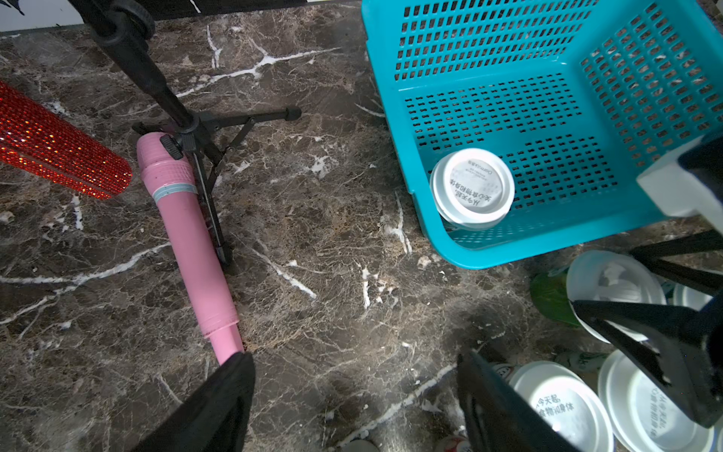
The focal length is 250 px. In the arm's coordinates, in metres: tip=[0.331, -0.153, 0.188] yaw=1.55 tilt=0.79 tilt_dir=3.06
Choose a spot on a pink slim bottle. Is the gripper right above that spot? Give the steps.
Pink slim bottle: pixel (187, 234)
Going straight down, the gripper lands at: (344, 329)
Offset right in the picture ≈ -0.151 m
Offset up in the picture ≈ 0.082 m
Picture right, in the arm's axes = (cos(yaw), sin(yaw)) = (cos(1.55), sin(1.55)) = (0.021, 1.000)
Picture up, in the arm's axes = (-sin(yaw), cos(yaw)) = (-1.000, 0.021)
Move = offset right · picture right + offset up · picture up = -0.151 · (0.021, 1.000) + 0.082 · (-1.000, 0.021) = (-0.085, -0.149) m
Goal = tip + move = (0.331, -0.153) + (-0.085, -0.149) = (0.246, -0.302) m
Distance to move = √((-0.085)² + (-0.149)²) = 0.172 m
Lined up (within 0.02 m)? 0.172 ≥ 0.02, so no
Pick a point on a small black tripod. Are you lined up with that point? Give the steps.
Small black tripod: pixel (204, 129)
Going straight down, the gripper lands at: (344, 329)
Offset right in the picture ≈ -0.130 m
Offset up in the picture ≈ 0.163 m
Picture right, in the arm's axes = (cos(yaw), sin(yaw)) = (cos(1.55), sin(1.55)) = (0.021, 1.000)
Picture up, in the arm's axes = (-sin(yaw), cos(yaw)) = (-1.000, 0.021)
Move = offset right · picture right + offset up · picture up = -0.130 · (0.021, 1.000) + 0.163 · (-1.000, 0.021) = (-0.166, -0.127) m
Goal = tip + move = (0.331, -0.153) + (-0.166, -0.127) = (0.165, -0.280) m
Distance to move = √((-0.166)² + (-0.127)²) = 0.209 m
Lined up (within 0.02 m)? 0.209 ≥ 0.02, so no
